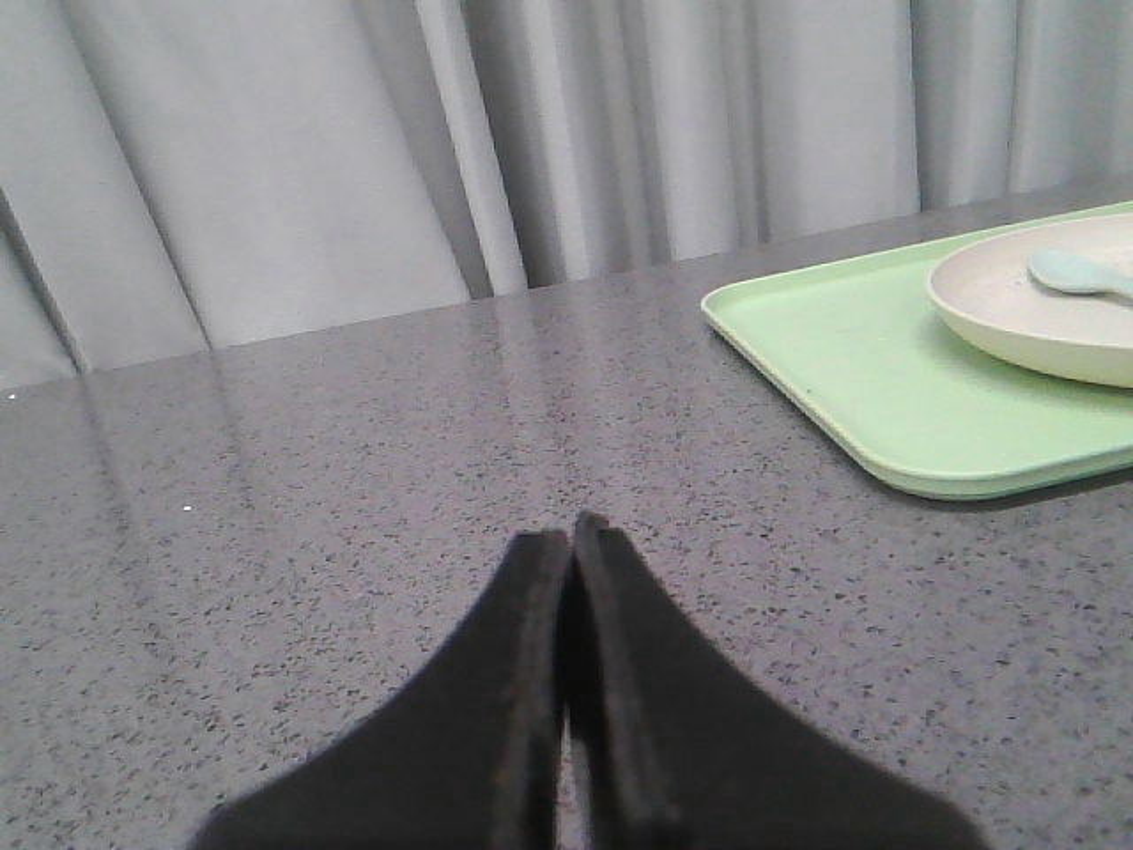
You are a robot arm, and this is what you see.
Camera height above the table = 16.0 cm.
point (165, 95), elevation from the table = 17.8 cm.
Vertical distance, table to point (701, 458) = 0.0 cm.
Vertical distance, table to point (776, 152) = 6.5 cm.
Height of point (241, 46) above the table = 19.8 cm.
